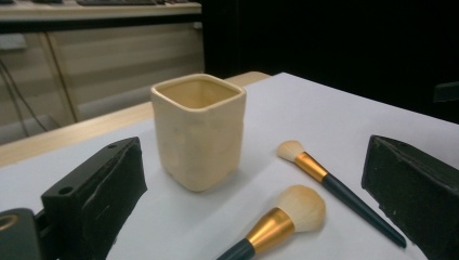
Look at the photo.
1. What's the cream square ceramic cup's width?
9.4cm
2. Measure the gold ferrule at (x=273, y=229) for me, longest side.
4.3cm
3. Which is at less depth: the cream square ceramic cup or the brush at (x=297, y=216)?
The brush
